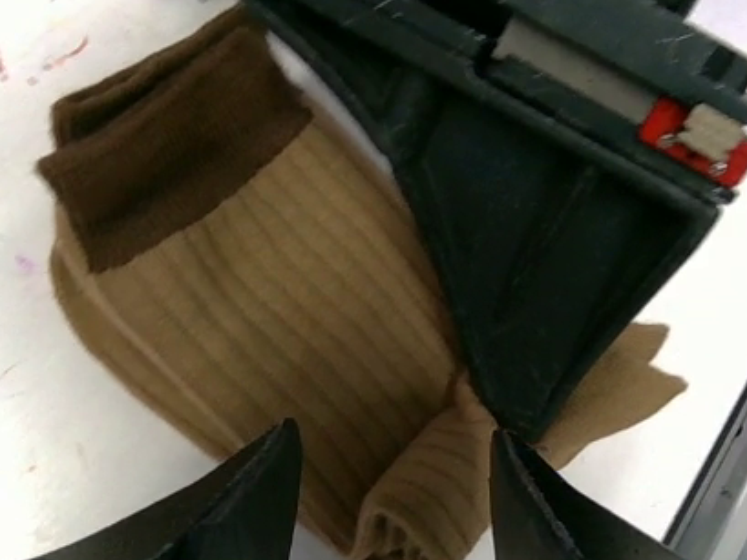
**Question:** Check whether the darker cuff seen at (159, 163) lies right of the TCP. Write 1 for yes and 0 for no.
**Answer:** 0

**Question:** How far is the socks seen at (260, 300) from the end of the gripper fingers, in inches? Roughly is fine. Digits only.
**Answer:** 2

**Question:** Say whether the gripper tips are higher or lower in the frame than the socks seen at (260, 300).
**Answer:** lower

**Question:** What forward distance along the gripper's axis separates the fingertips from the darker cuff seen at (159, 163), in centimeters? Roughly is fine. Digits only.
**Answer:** 6

